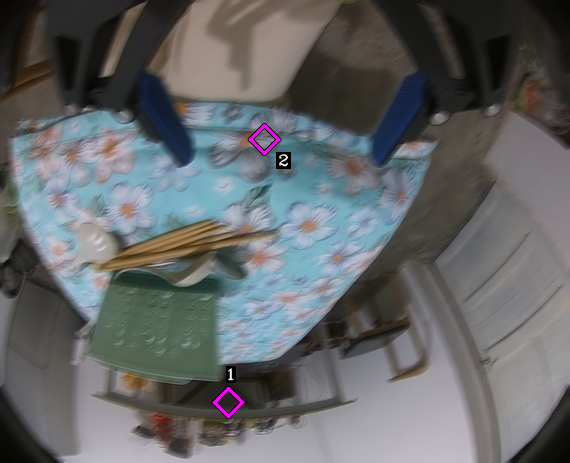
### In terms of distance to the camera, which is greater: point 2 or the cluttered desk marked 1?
cluttered desk marked 1

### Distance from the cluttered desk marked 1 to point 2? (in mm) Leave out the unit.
1983

